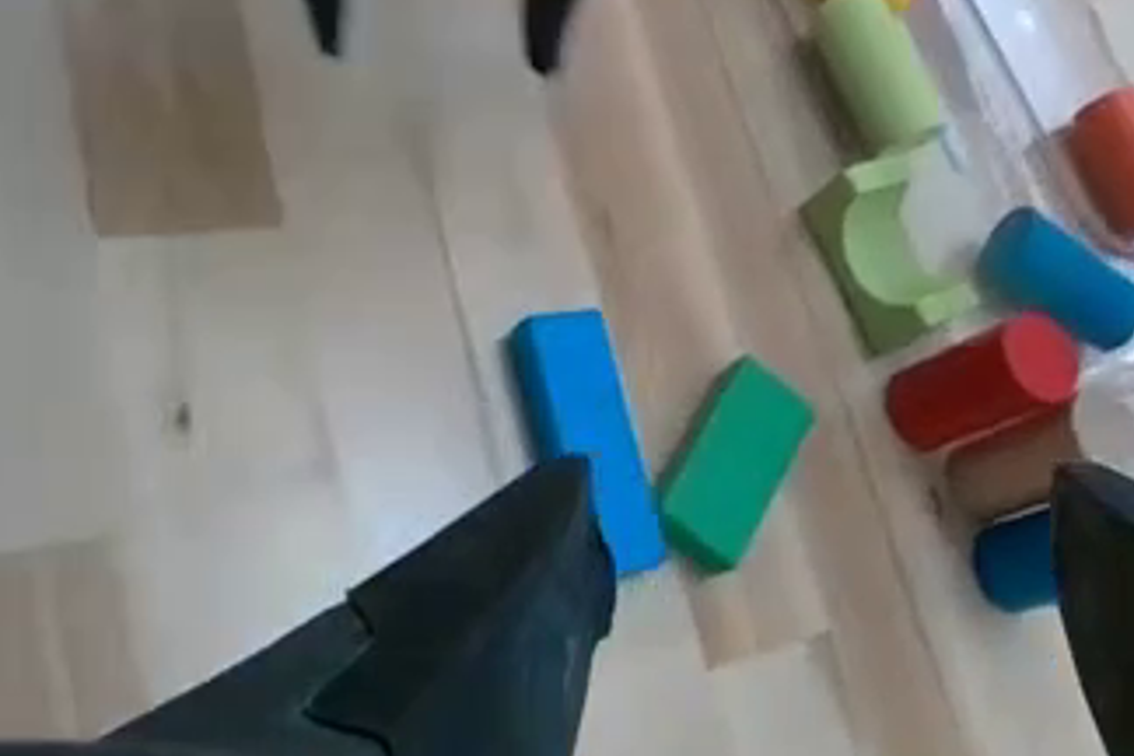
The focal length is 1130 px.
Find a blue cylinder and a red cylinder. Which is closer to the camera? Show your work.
Blue cylinder: pixel (1044, 271), depth ≈ 41.2 cm
Red cylinder: pixel (974, 390), depth ≈ 35.5 cm
Compare the depths: 35.5 < 41.2
Closer: red cylinder
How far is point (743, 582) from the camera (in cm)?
33.3
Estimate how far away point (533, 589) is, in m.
0.079
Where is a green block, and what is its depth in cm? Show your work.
Position in the image: (726, 477)
Edges: (691, 444), (775, 488)
Size in pixels = √((775 - 691)² + (488 - 444)²) = 95 px
True size ≈ 2.8 cm
Distance from the camera = focal length · true size / size in pixels = 1130 · 2.8 / 95 = 33.3 cm
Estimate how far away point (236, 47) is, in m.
0.316
